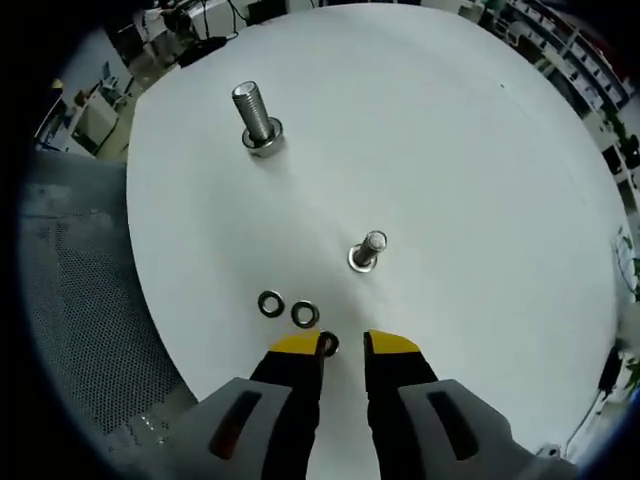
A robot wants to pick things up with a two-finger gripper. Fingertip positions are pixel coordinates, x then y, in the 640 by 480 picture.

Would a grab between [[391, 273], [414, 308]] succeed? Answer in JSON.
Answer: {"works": false, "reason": "misses"}

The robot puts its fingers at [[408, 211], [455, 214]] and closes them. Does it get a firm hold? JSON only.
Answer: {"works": false, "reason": "misses"}

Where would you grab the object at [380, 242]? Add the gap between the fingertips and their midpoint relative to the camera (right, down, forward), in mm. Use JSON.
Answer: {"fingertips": [[335, 251], [396, 253]], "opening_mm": 34, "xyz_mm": [17, 7, 115]}

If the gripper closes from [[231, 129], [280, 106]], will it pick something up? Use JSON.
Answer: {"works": true}

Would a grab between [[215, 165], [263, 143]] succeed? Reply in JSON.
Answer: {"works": false, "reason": "misses"}

